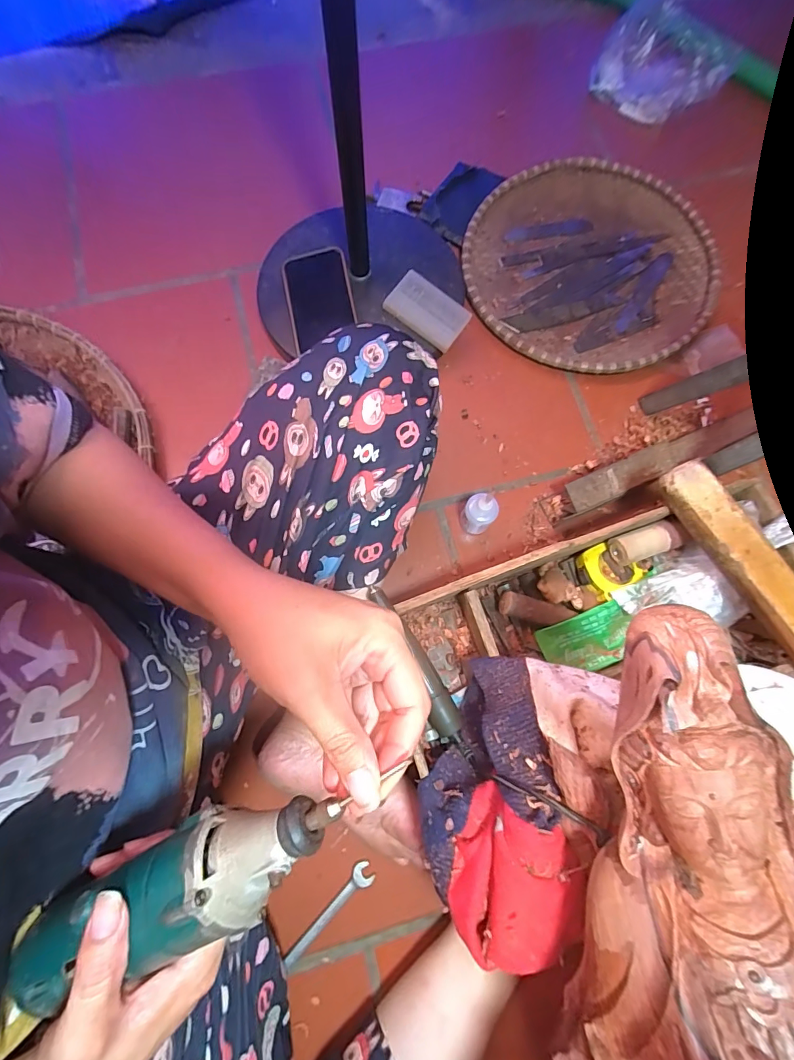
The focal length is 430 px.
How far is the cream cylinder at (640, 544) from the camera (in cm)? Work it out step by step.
Edge pixels: (610, 558), (678, 530)
True size: about 7.3 cm
Size in the image = sqrt((678 - 610)^2 + (558 - 530)^2) = 74 px
Distance = focal length * true size / size in the image = 430 * 7.3 / 74 = 42.4 cm
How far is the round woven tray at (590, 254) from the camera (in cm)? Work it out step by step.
Edge pixels: (462, 266), (719, 266)
True size: about 35.6 cm
Size in the image = 719 - 462 = 257 px
Distance = focal length * true size / size in the image = 430 * 35.6 / 257 = 59.6 cm
